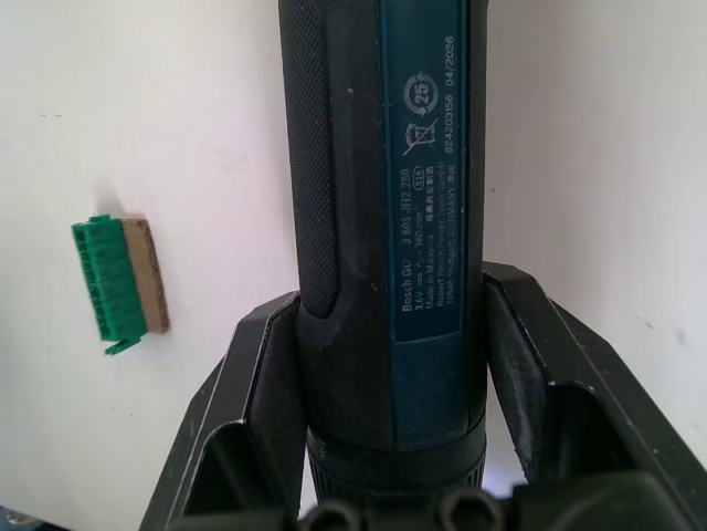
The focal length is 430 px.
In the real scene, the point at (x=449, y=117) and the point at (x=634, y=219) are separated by 5 centimetres, point to point.
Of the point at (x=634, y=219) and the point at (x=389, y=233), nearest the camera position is the point at (x=389, y=233).
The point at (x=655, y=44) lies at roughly 8 centimetres from the camera.
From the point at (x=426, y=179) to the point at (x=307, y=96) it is 2 centimetres.
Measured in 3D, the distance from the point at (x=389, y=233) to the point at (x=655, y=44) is 7 centimetres.
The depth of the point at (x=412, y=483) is 8 centimetres.
